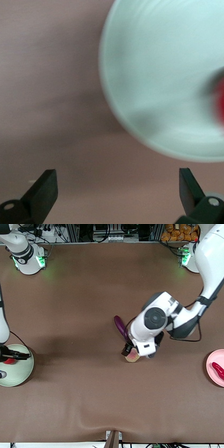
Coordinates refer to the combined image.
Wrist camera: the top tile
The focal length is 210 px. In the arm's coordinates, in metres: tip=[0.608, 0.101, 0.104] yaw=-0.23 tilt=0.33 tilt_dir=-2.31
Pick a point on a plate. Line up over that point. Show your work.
Plate: pixel (162, 64)
Spot straight below the gripper: (133, 118)
Offset right in the picture: about 0.031 m
Offset up in the picture: about 0.063 m
Picture right, in the arm's axes = (cos(yaw), sin(yaw)) = (cos(-0.23), sin(-0.23)) = (0.974, -0.228)
Picture up, in the arm's axes = (-sin(yaw), cos(yaw)) = (0.228, 0.974)
Move = offset right * picture right + offset up * picture up = 0.031 * (0.974, -0.228) + 0.063 * (0.228, 0.974) = (0.045, 0.054) m
Goal = tip + move = (0.608, 0.101) + (0.045, 0.054) = (0.653, 0.155) m
Length of the move = sqrt(0.045^2 + 0.054^2) = 0.070 m
Lined up before the move (within 0.02 m)? 0.070 >= 0.02, so no
